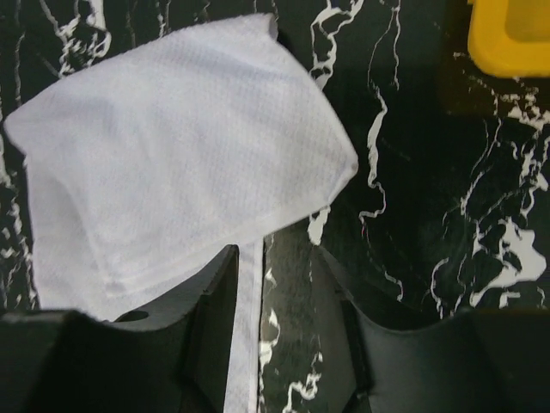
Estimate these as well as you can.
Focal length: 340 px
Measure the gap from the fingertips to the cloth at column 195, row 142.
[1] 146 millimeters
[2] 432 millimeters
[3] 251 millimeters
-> [1] 146 millimeters
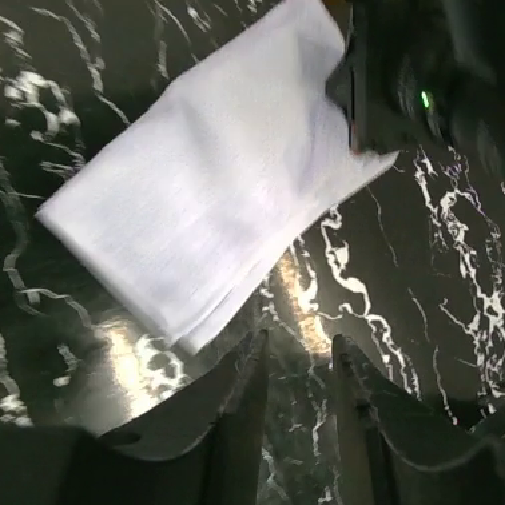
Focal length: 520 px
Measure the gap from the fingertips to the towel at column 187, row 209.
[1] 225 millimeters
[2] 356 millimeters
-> [1] 225 millimeters
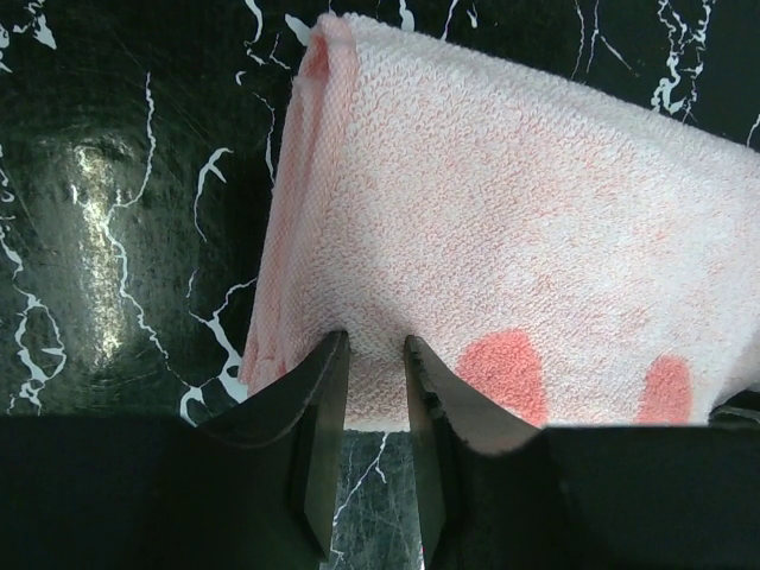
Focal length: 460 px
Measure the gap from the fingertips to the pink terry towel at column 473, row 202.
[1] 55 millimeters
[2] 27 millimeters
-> [1] 55 millimeters
